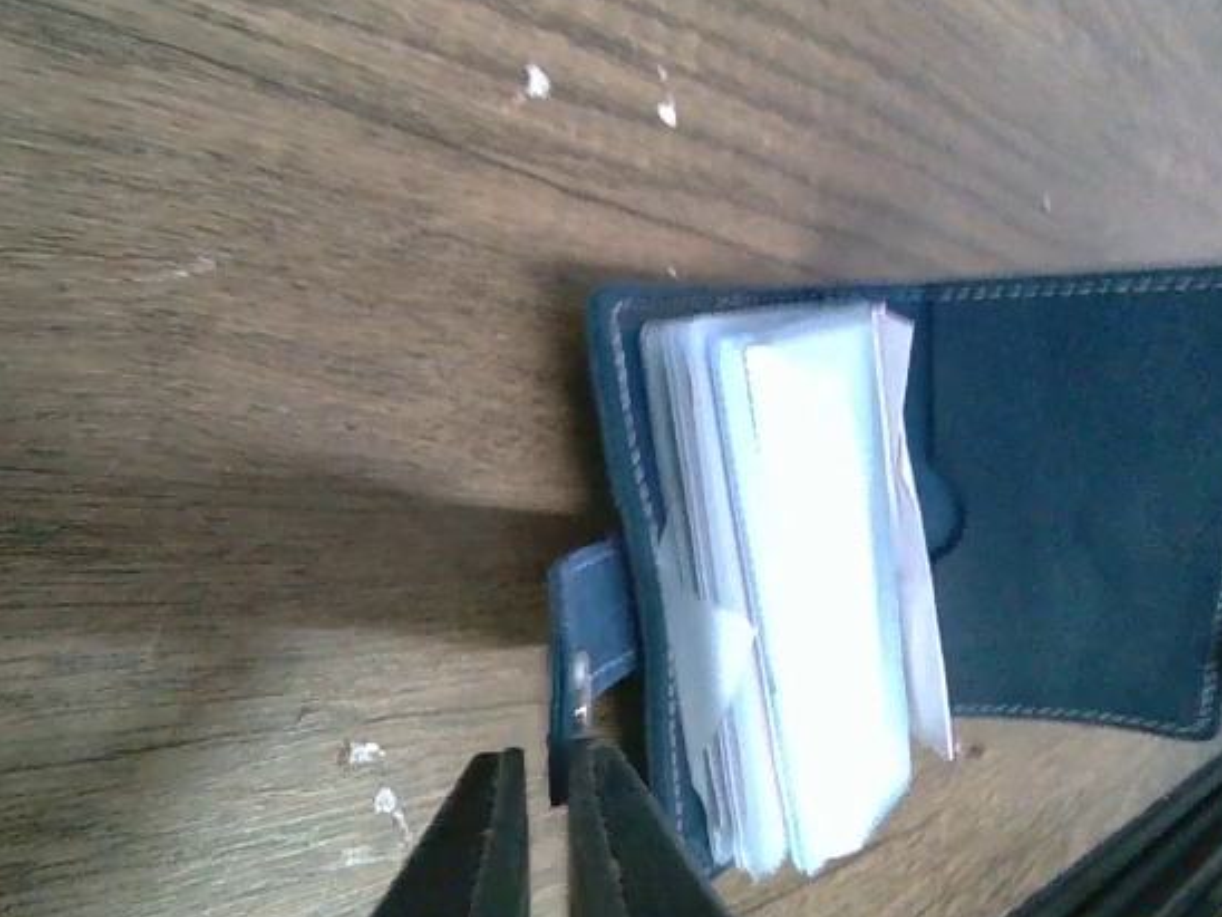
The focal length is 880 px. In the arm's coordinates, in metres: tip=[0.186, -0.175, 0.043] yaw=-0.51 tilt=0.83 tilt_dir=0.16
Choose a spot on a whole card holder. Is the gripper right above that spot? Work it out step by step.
Whole card holder: pixel (1075, 407)
Where the gripper would land: (374, 738)
Offset right in the image ~ 0.131 m
Offset up in the image ~ 0.053 m
Image right, in the arm's axes = (cos(yaw), sin(yaw)) = (cos(-0.51), sin(-0.51)) = (0.873, -0.488)
Image up, in the arm's axes = (-sin(yaw), cos(yaw)) = (0.488, 0.873)
Move = offset right * image right + offset up * image up = 0.131 * (0.873, -0.488) + 0.053 * (0.488, 0.873) = (0.140, -0.018) m
New position = tip + move = (0.186, -0.175) + (0.140, -0.018) = (0.326, -0.193) m
Length of the move = sqrt(0.140**2 + (-0.018)**2) = 0.141 m
Lined up (within 0.02 m)? 0.141 >= 0.02, so no
